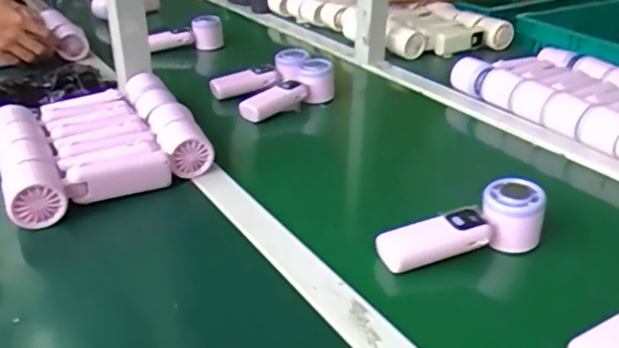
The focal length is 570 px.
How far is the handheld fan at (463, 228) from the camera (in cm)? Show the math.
Edges: (374, 238), (545, 209)
Actual size ≈ 16.8 cm
Size in pixels = sqrt((545 - 374)^2 + (238 - 209)^2) = 173 px
Depth = focal length * actual size / size in pixels = 570 * 16.8 / 173 = 55.4 cm
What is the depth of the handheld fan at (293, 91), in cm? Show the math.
Edges: (238, 104), (334, 76)
Actual size ≈ 15.3 cm
Size in pixels = sqrt((334 - 238)^2 + (104 - 76)^2) = 100 px
Depth = focal length * actual size / size in pixels = 570 * 15.3 / 100 = 87.2 cm
